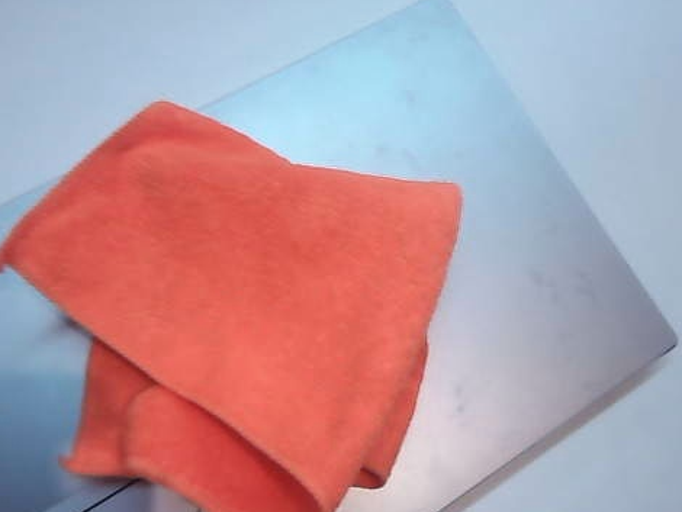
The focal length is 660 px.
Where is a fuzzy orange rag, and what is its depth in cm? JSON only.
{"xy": [254, 292], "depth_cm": 28.0}
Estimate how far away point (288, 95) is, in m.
0.343
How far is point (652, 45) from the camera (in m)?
0.404
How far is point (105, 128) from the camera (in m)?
0.345
